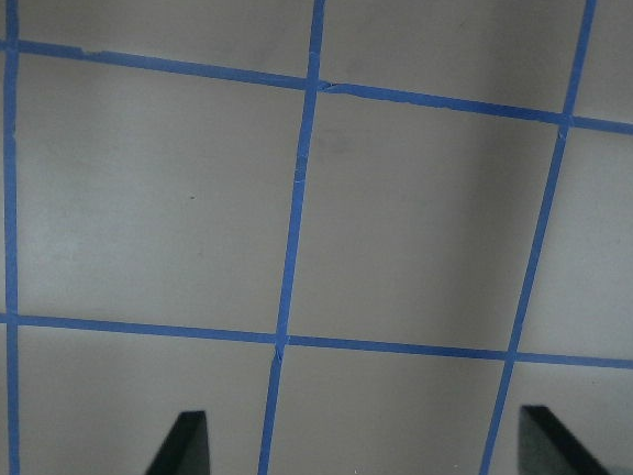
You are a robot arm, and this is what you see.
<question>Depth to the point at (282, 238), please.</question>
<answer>47.3 cm</answer>
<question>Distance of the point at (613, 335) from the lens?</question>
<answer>52.9 cm</answer>
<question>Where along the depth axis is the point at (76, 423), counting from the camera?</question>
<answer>49.9 cm</answer>
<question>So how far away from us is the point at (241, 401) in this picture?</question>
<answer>50.9 cm</answer>
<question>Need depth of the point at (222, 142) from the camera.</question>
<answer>44.7 cm</answer>
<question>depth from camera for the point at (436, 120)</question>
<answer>45.9 cm</answer>
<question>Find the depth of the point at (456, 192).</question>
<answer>47.7 cm</answer>
